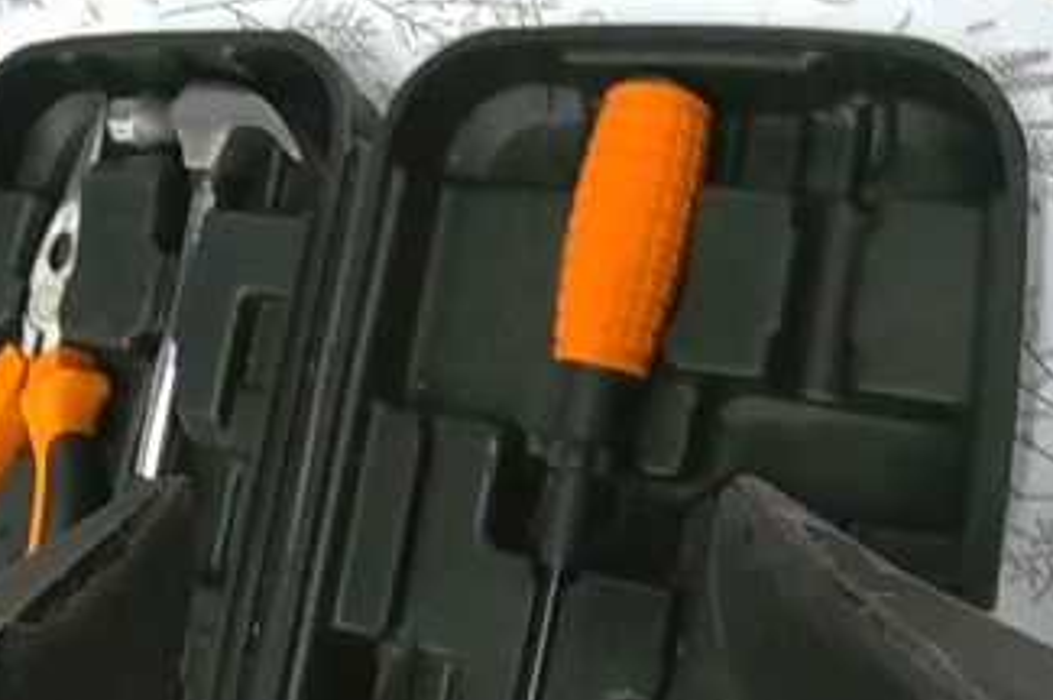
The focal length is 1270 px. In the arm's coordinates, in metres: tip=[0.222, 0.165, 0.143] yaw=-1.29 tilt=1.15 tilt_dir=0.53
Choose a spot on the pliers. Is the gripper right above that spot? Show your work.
Pliers: pixel (43, 393)
Going straight down, the gripper lands at: (779, 560)
Gap right in the picture ≈ -0.187 m
Gap up in the picture ≈ 0.048 m
Picture right, in the arm's axes = (cos(yaw), sin(yaw)) = (cos(-1.29), sin(-1.29)) = (0.277, -0.961)
Picture up, in the arm's axes = (-sin(yaw), cos(yaw)) = (0.961, 0.277)
Move = gap right × picture right + gap up × picture up = -0.187 × (0.277, -0.961) + 0.048 × (0.961, 0.277) = (-0.006, 0.193) m
New position = tip + move = (0.222, 0.165) + (-0.006, 0.193) = (0.216, 0.358) m
Length of the move = √((-0.006)² + 0.193²) = 0.193 m
Lined up (within 0.02 m)? 0.193 ≥ 0.02, so no
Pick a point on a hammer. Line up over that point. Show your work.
Hammer: pixel (196, 124)
Going straight down, the gripper lands at: (779, 560)
Gap right in the picture ≈ -0.141 m
Gap up in the picture ≈ 0.117 m
Picture right, in the arm's axes = (cos(yaw), sin(yaw)) = (cos(-1.29), sin(-1.29)) = (0.277, -0.961)
Picture up, in the arm's axes = (-sin(yaw), cos(yaw)) = (0.961, 0.277)
Move = gap right × picture right + gap up × picture up = -0.141 × (0.277, -0.961) + 0.117 × (0.961, 0.277) = (0.073, 0.168) m
New position = tip + move = (0.222, 0.165) + (0.073, 0.168) = (0.295, 0.333) m
Length of the move = √(0.073² + 0.168²) = 0.183 m
Lined up already (within 0.02 m)? 0.183 ≥ 0.02, so no
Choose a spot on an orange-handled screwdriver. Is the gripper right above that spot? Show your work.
Orange-handled screwdriver: pixel (643, 176)
Going straight down, the gripper lands at: (779, 560)
Gap right in the picture ≈ -0.016 m
Gap up in the picture ≈ 0.078 m
Picture right, in the arm's axes = (cos(yaw), sin(yaw)) = (cos(-1.29), sin(-1.29)) = (0.277, -0.961)
Picture up, in the arm's axes = (-sin(yaw), cos(yaw)) = (0.961, 0.277)
Move = gap right × picture right + gap up × picture up = -0.016 × (0.277, -0.961) + 0.078 × (0.961, 0.277) = (0.071, 0.037) m
New position = tip + move = (0.222, 0.165) + (0.071, 0.037) = (0.293, 0.202) m
Length of the move = √(0.071² + 0.037²) = 0.080 m
Lined up (within 0.02 m)? 0.080 ≥ 0.02, so no
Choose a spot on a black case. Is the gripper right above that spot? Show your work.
Black case: pixel (367, 377)
Going straight down, the gripper lands at: (779, 560)
Gap right in the picture ≈ -0.084 m
Gap up in the picture ≈ 0.043 m
Picture right, in the arm's axes = (cos(yaw), sin(yaw)) = (cos(-1.29), sin(-1.29)) = (0.277, -0.961)
Picture up, in the arm's axes = (-sin(yaw), cos(yaw)) = (0.961, 0.277)
Move = gap right × picture right + gap up × picture up = -0.084 × (0.277, -0.961) + 0.043 × (0.961, 0.277) = (0.018, 0.093) m
New position = tip + move = (0.222, 0.165) + (0.018, 0.093) = (0.240, 0.258) m
Length of the move = √(0.018² + 0.093²) = 0.095 m
Lined up (within 0.02 m)? 0.095 ≥ 0.02, so no
